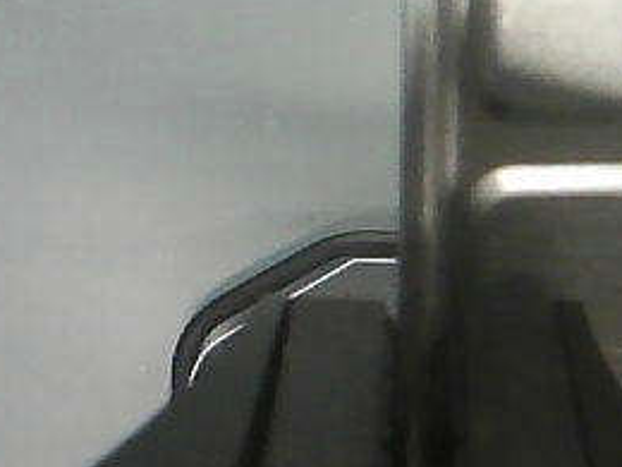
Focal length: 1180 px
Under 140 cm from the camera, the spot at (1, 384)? Yep.
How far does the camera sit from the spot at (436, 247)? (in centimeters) 12.1 cm.
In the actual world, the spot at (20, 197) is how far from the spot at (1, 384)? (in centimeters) 15.2 cm.
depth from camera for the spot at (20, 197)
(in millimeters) 991 mm.
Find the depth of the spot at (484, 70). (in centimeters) 12.7 cm.
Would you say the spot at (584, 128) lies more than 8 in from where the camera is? Nope.
